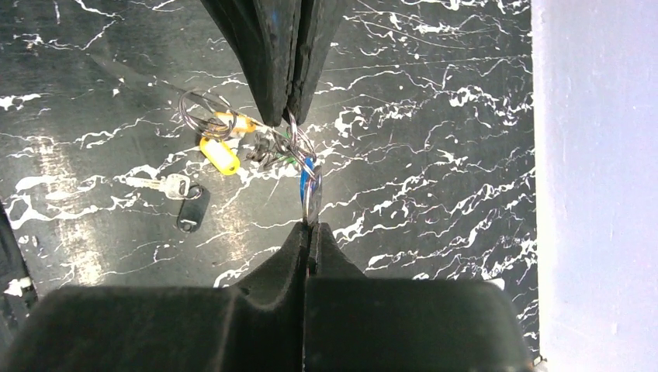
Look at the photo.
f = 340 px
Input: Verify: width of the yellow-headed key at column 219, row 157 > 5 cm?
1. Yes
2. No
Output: 2. No
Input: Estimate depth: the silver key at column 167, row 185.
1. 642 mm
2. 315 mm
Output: 2. 315 mm
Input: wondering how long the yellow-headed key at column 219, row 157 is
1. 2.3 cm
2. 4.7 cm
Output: 2. 4.7 cm
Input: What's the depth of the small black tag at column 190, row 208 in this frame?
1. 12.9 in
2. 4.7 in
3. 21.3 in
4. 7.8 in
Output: 1. 12.9 in
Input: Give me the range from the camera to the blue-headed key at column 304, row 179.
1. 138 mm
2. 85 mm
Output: 1. 138 mm
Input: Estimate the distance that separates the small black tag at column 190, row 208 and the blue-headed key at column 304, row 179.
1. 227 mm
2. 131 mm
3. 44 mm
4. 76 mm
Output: 1. 227 mm
